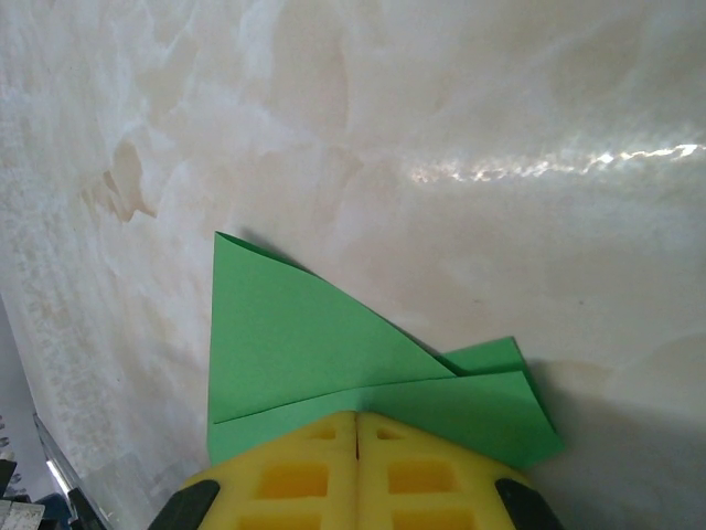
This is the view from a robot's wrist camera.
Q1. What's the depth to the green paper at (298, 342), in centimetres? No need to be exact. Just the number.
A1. 10

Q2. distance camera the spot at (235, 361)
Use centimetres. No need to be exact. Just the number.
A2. 12

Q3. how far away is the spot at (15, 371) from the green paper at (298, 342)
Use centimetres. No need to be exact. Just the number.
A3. 69

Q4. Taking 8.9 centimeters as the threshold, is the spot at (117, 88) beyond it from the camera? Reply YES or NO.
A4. YES

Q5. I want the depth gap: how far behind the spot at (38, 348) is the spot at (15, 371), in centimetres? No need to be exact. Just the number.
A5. 17

